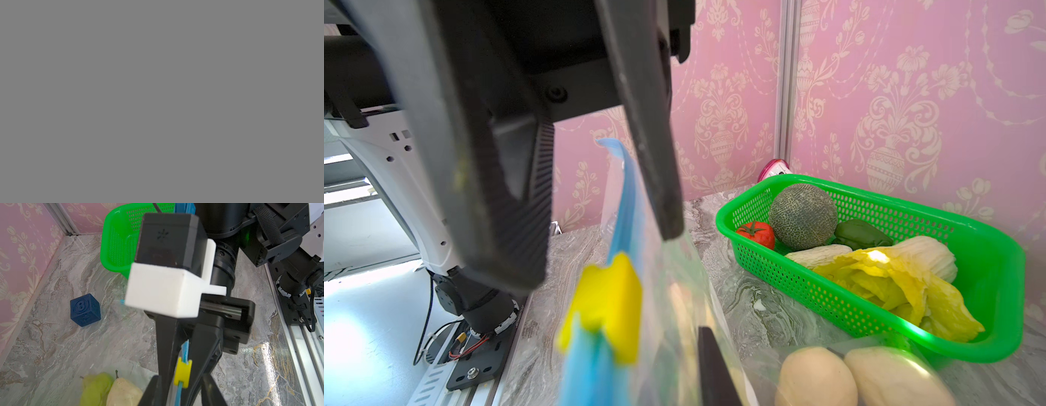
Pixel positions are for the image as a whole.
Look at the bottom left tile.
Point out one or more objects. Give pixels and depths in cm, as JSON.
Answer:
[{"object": "yellow slider", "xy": [183, 373], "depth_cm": 13.3}, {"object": "dark blue numbered cube", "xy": [85, 310], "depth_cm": 47.8}]

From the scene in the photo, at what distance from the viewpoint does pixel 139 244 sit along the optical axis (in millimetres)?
85

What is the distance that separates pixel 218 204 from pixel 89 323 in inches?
18.49

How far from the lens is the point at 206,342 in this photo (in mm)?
137

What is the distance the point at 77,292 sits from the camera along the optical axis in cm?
57.5

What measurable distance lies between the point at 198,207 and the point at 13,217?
632 mm

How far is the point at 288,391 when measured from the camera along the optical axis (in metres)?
0.360

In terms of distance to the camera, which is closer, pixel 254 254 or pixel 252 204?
pixel 252 204

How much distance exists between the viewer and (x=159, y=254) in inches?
3.15

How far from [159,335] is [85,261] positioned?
0.572 m

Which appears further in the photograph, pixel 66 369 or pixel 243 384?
pixel 66 369

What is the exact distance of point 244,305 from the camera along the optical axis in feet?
0.455

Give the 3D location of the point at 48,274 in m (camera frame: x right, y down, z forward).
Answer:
(-0.375, -0.097, 0.630)

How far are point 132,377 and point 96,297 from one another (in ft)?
0.808

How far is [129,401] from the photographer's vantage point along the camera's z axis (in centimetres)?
35.6

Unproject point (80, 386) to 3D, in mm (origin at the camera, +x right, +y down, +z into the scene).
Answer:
(-183, 171, 450)

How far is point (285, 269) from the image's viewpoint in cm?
37.1

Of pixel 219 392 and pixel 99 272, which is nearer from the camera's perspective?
pixel 219 392
